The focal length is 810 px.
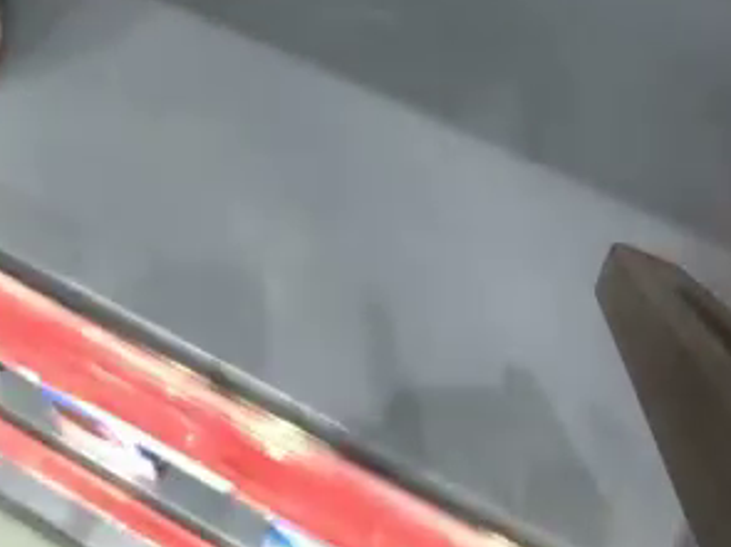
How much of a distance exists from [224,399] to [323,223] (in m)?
0.086

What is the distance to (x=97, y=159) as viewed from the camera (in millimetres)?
336

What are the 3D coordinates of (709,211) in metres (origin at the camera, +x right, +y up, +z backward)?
(0.149, 0.027, -0.387)

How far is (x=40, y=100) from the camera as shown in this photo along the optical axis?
0.344 metres

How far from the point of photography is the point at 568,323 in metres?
0.345

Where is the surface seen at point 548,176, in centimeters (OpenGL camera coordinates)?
(7.9, 4.3, -37.8)

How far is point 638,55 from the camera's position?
42.4 centimetres

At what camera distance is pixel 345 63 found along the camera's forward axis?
1.269 feet

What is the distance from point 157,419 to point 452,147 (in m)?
0.177

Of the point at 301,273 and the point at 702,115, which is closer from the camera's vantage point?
the point at 301,273

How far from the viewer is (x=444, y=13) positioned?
0.414 m

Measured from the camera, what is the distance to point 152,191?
0.333m

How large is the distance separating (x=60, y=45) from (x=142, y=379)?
6.51 inches

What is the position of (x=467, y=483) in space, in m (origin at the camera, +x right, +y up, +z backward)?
(0.035, -0.077, -0.304)

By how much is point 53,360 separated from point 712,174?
0.305 metres

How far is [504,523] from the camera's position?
30.1cm

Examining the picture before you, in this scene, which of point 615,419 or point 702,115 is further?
point 702,115

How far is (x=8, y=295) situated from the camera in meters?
0.308

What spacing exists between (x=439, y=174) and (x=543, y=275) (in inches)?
2.46

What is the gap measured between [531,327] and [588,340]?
2.3 cm

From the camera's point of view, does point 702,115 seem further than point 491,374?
Yes
